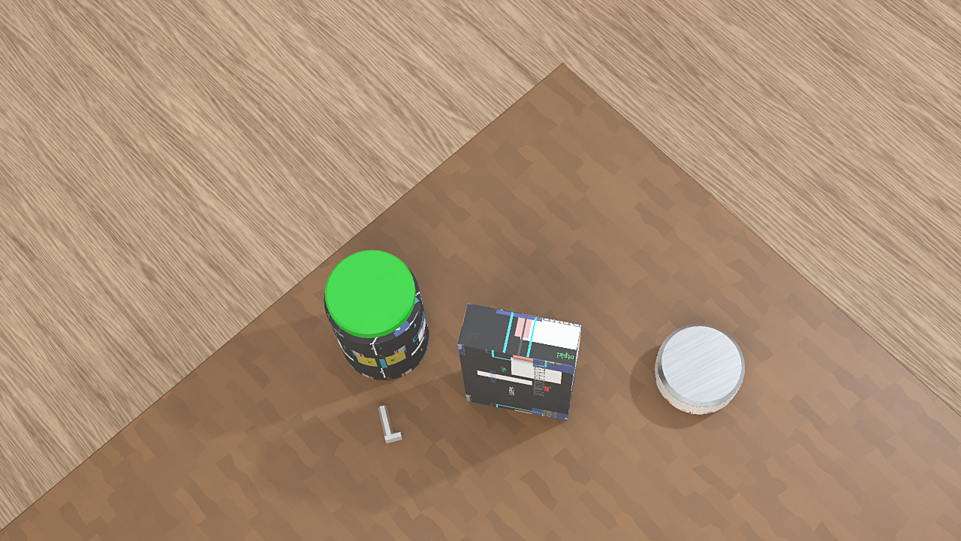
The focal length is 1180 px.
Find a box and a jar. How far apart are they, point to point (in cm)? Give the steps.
Box: pixel (519, 361), depth ≈ 101.9 cm
Jar: pixel (377, 314), depth ≈ 106.7 cm
Offset across the image ≈ 13.2 cm
Depth offset = 106.7 − 101.9 = 4.8 cm
Total distance = √(offset across the image² + depth offset²) = √(13.2² + 4.8²) = 14.0 cm
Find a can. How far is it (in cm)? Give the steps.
Position in the image: (699, 369)
Opposite edges: (679, 408), (719, 329)
Size in pixels = √((719 − 679)² + (408 − 329)²) = 89 px
Physical size ≈ 8.8 cm
Depth = focal length × physical size / size in pixels = 1180 × 8.8 / 89 = 116.7 cm
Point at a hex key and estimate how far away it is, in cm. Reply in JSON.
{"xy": [387, 426], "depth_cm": 116.2}
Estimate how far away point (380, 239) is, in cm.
124.7
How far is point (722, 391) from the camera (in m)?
1.135
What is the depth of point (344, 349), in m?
1.134
